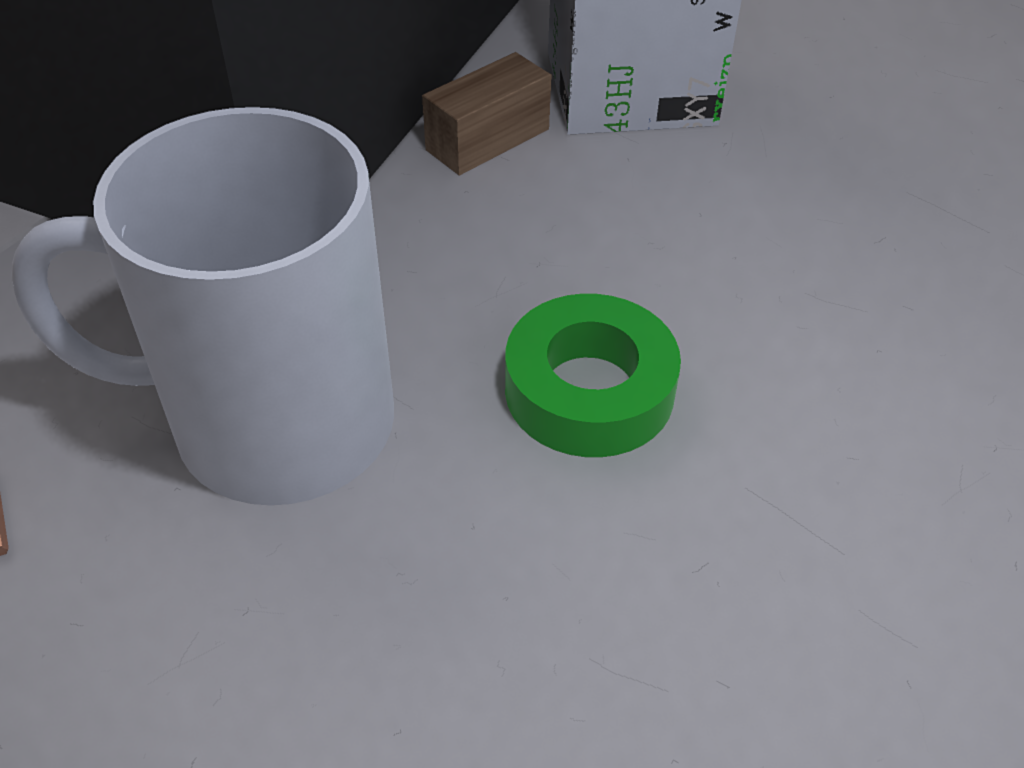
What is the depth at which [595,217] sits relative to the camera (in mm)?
455

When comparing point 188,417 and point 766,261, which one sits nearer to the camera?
point 188,417

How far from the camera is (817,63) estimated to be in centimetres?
53.3

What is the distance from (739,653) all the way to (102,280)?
278 millimetres

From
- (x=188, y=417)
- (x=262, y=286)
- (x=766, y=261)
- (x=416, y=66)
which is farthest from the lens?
(x=416, y=66)

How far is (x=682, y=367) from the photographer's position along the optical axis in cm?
40.0

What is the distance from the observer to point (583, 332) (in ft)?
1.287

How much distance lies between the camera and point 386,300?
0.422 meters

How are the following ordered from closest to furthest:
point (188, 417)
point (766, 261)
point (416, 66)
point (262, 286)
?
point (262, 286), point (188, 417), point (766, 261), point (416, 66)

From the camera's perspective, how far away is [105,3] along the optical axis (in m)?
0.348

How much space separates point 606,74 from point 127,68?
20.2 cm

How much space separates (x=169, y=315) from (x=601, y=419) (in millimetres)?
141

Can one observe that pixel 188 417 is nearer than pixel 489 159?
Yes

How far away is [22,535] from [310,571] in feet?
0.311

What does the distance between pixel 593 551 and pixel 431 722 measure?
75mm

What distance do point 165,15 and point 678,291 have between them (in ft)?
0.686

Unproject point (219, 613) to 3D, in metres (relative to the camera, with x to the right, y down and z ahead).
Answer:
(-0.089, 0.070, 0.332)

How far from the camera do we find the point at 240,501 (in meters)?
0.359

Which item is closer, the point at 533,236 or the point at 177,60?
the point at 177,60

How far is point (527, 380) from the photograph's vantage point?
370 millimetres

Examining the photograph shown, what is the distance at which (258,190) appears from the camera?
35.1 centimetres

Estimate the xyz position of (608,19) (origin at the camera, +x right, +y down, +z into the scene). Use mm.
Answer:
(40, -151, 451)

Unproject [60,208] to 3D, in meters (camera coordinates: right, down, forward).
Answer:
(-0.182, -0.071, 0.440)
